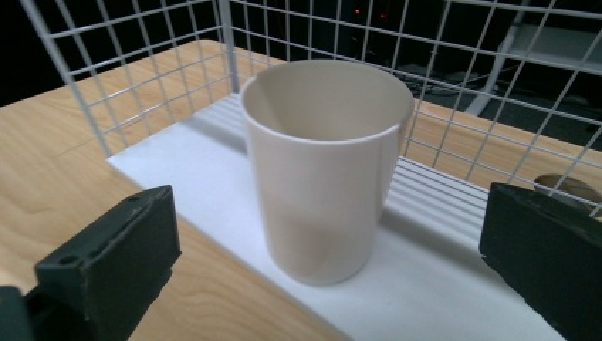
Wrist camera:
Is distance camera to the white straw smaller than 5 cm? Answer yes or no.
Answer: There isn't a white straw in this view.
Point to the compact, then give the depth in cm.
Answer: This photo doesn't show any compact.
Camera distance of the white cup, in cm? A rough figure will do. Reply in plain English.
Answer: Around 11 cm.
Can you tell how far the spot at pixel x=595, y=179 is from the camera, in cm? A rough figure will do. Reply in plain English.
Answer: Looks like 27 cm.
